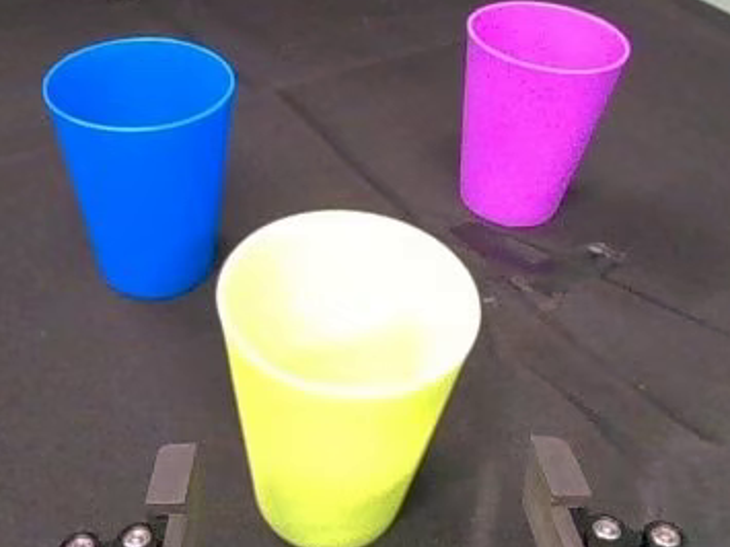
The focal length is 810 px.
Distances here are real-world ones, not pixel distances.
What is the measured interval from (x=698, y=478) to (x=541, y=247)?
114mm

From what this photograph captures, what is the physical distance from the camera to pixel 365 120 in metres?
0.413

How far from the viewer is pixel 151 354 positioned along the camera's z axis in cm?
28.4

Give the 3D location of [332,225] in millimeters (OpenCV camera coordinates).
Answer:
(-9, -13, 218)

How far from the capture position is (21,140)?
37.2 centimetres

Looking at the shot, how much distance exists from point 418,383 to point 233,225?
18.5 cm

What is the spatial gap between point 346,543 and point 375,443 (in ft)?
0.197

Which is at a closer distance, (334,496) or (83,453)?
(334,496)

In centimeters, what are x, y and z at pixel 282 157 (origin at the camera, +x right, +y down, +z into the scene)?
(-3.9, -5.6, 38.2)

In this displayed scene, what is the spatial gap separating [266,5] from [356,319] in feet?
1.114

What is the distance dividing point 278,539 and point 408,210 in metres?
0.166

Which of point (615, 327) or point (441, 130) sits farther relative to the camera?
point (441, 130)

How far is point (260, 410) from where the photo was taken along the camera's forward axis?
0.191 m

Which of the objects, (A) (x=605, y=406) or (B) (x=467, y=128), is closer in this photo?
(A) (x=605, y=406)

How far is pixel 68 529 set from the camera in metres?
0.232

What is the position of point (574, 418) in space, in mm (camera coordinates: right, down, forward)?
(70, 48, 283)

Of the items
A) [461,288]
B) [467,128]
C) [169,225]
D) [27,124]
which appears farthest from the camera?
[27,124]

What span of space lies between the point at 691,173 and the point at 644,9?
0.201 metres

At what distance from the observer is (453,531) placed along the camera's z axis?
0.246 m

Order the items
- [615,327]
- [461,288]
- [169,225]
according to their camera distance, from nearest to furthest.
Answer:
[461,288] → [169,225] → [615,327]

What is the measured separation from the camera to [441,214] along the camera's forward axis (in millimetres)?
359

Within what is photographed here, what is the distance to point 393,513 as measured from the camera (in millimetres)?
235

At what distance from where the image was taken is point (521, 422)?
0.914ft
